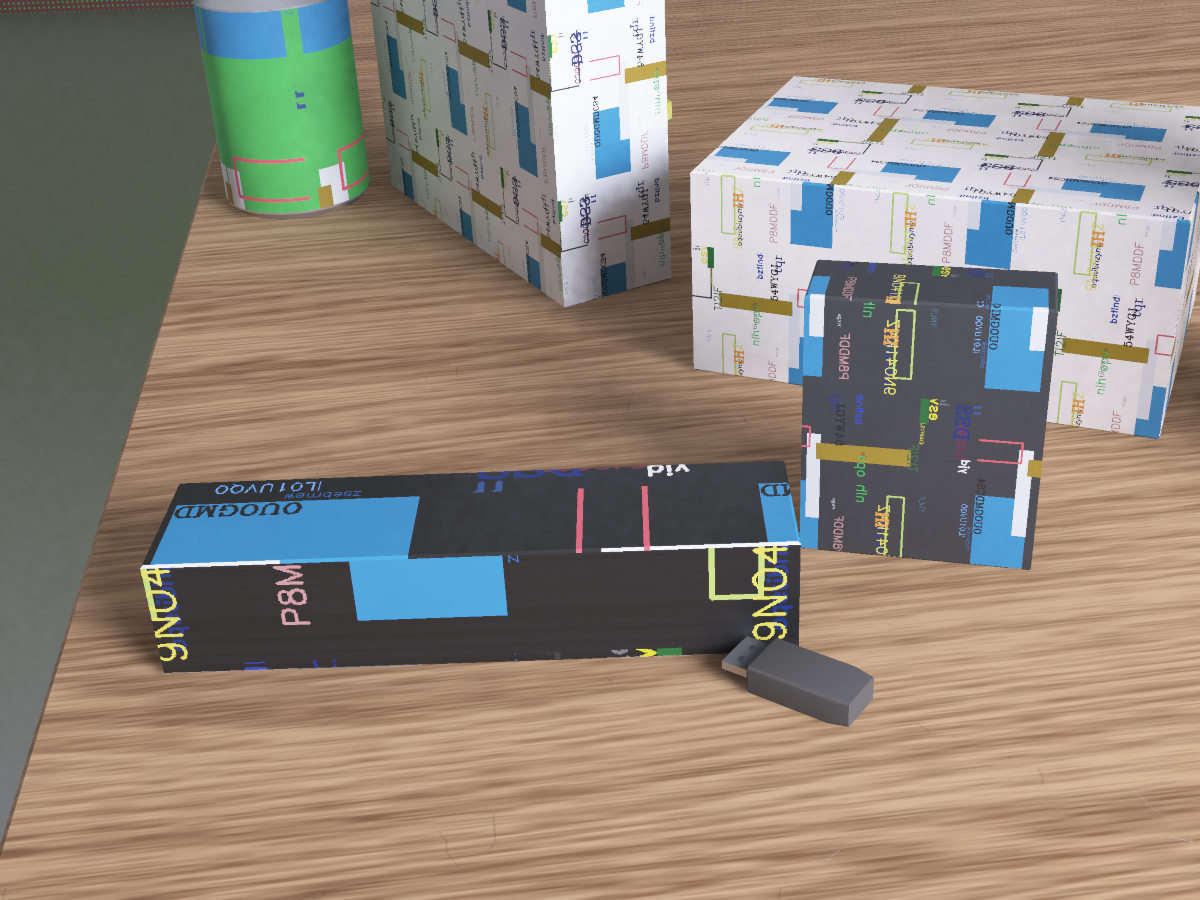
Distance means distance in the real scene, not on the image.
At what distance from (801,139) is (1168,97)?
0.389 meters

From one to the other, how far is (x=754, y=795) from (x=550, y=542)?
93 millimetres

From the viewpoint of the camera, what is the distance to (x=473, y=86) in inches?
27.67

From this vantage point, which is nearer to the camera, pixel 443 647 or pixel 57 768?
pixel 57 768

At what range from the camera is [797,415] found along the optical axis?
0.591 meters

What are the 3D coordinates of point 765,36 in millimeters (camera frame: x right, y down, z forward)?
(111, -277, 1054)

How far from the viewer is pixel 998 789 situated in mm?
409

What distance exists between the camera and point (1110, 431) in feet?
1.865

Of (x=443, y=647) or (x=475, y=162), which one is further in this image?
(x=475, y=162)

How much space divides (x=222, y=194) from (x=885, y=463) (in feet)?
1.543

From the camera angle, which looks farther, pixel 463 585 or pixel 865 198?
pixel 865 198

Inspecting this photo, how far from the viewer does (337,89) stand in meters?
0.776

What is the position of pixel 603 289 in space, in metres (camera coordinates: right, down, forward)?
(0.002, -0.071, 0.691)

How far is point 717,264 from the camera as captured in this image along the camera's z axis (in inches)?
23.65

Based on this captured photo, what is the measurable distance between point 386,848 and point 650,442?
0.218m

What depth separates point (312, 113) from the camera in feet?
2.528

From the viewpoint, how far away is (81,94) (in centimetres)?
340.4
